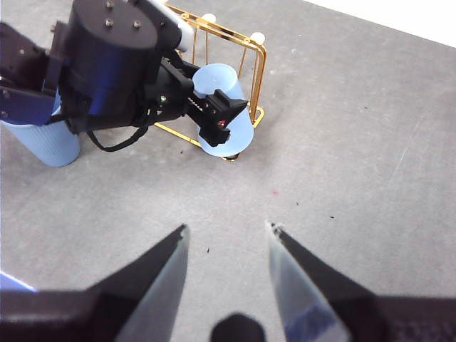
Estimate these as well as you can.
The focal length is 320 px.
<question>Measure the gap from the fingertips to the pale blue ribbed plastic cup located at (214, 76). (in cm)</question>
<answer>Roughly 28.9 cm</answer>
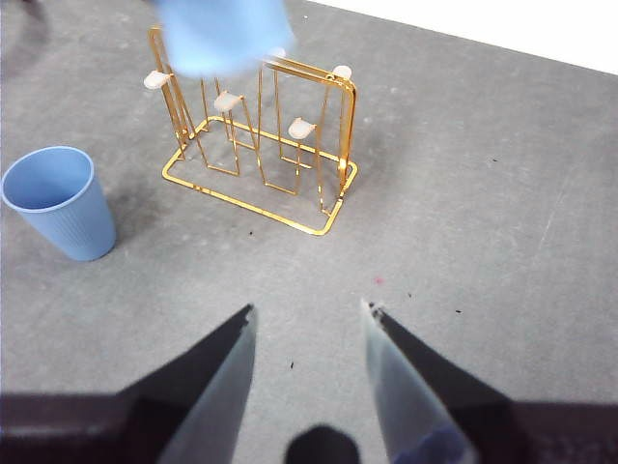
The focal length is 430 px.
<question>Measure the gap from the fingertips to the pale blue ribbed plastic cup located at (50, 186). (in cm)</question>
<answer>Roughly 42.8 cm</answer>
